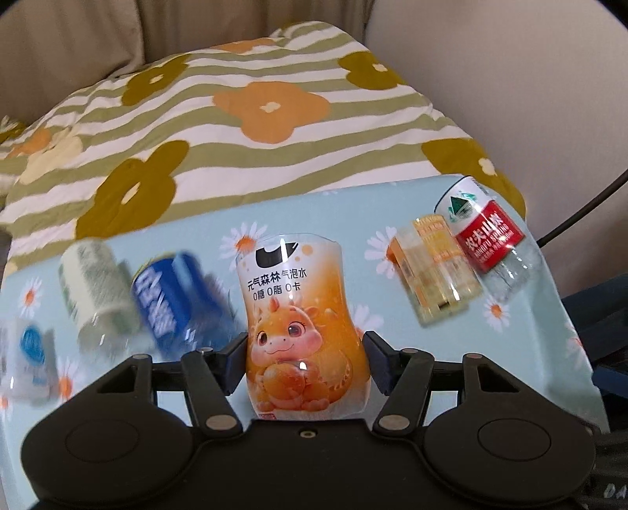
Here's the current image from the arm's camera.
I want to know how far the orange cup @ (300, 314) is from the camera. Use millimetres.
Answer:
121
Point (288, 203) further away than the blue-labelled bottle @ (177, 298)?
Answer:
yep
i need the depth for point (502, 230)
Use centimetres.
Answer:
23.4
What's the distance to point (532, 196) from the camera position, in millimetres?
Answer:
606
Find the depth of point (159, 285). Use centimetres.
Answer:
18.9
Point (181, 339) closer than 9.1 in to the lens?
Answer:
yep
